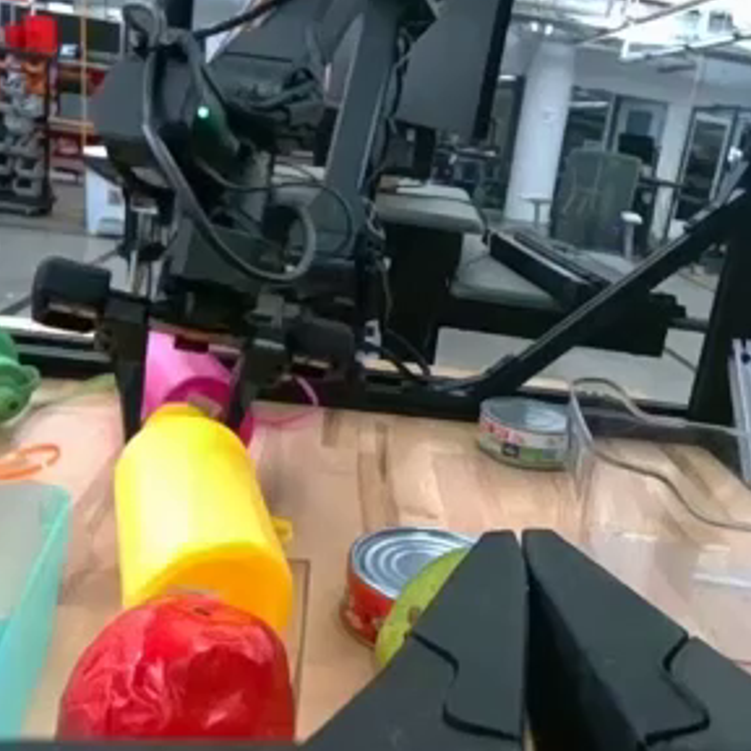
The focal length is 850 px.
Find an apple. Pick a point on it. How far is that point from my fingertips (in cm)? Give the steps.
Where the fingertips would meet: pixel (524, 564), depth: about 11.0 cm
Apple: pixel (181, 671), depth: about 27.7 cm
Forward = object depth - fingertip depth = 27.7 - 11.0 = 16.7 cm
Right of the fingertips: about -9.7 cm
Down from the fingertips: about 6.5 cm
Distance = sqrt(forward^2 + right^2 + down^2) = sqrt(16.7^2 + (-9.7)^2 + 6.5^2) = 20.4 cm
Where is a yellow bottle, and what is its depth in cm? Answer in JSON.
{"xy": [196, 533], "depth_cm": 36.6}
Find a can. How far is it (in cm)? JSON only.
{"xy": [522, 423], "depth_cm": 71.2}
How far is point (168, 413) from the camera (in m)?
0.483
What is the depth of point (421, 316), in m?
1.115
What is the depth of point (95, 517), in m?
0.502
